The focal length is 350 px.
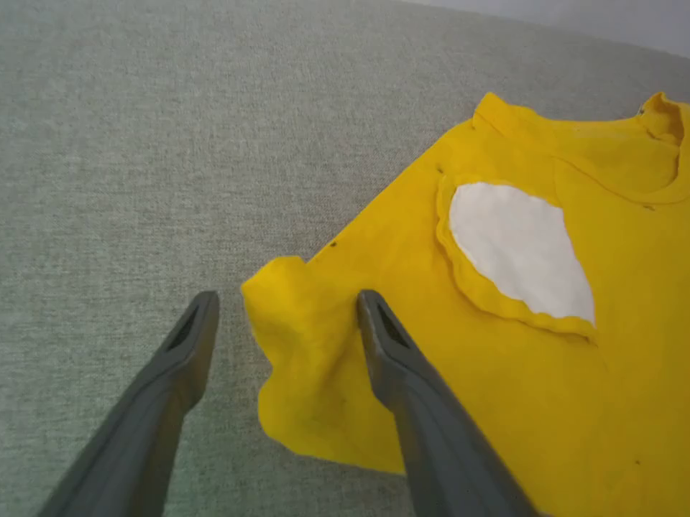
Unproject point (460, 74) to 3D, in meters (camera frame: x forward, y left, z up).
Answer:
(0.240, -0.075, 0.121)

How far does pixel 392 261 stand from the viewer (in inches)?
5.64

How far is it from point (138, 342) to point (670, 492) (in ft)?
0.624

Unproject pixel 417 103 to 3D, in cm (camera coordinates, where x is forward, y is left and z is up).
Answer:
(20.9, -4.1, 8.9)

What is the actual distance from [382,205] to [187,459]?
0.117 metres

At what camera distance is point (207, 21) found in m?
0.203

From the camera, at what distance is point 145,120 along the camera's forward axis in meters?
0.150

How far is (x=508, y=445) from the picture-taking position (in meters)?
0.122

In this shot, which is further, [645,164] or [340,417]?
[645,164]

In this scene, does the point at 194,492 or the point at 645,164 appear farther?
the point at 645,164

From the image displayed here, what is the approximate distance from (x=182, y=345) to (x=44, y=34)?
20.2cm

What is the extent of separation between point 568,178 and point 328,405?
17.0 centimetres

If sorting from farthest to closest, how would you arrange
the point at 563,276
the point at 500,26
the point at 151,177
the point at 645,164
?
1. the point at 500,26
2. the point at 645,164
3. the point at 563,276
4. the point at 151,177

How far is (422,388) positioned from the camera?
7.6 cm

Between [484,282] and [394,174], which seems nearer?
[484,282]

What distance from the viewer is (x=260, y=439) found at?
112mm

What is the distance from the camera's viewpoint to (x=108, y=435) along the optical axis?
0.058 meters

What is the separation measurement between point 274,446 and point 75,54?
206mm

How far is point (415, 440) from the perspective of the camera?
0.070 m

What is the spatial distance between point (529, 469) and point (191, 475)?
0.346 ft

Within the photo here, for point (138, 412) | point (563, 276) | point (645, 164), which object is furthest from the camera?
point (645, 164)

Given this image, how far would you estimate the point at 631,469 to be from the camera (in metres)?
0.130

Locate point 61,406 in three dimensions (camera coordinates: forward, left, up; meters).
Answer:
(0.098, 0.086, -0.045)
